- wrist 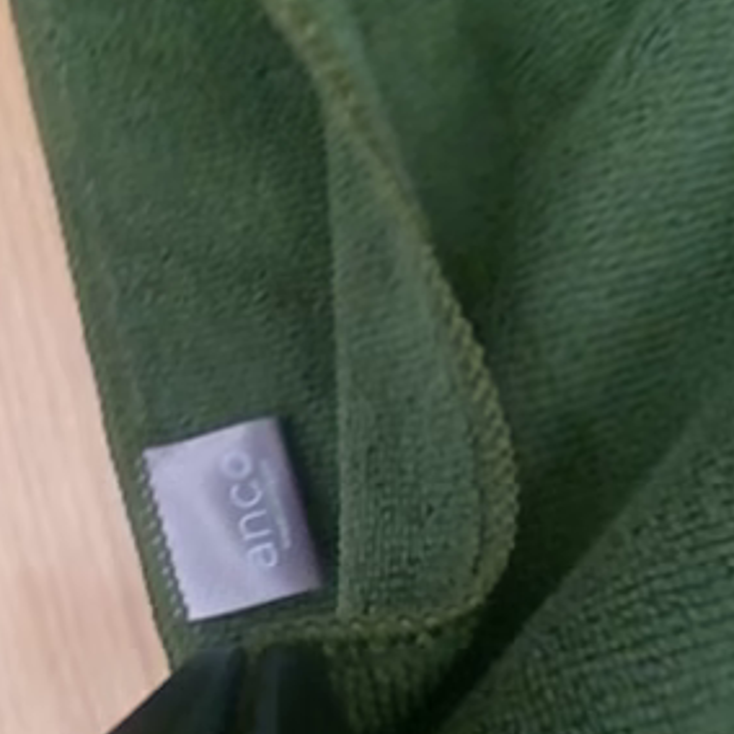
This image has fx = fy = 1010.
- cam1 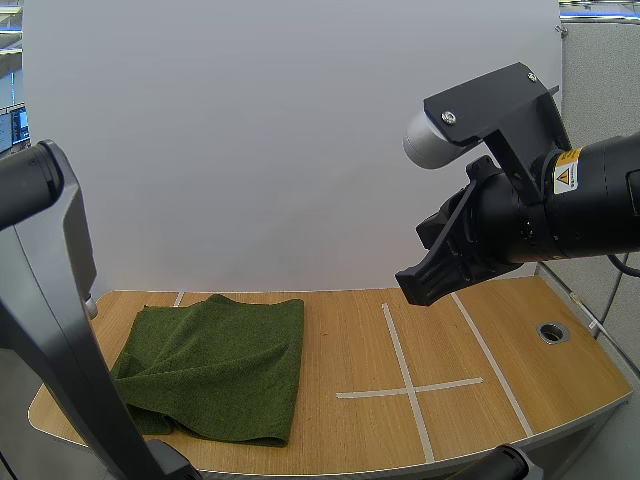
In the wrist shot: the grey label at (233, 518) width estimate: 25 millimeters
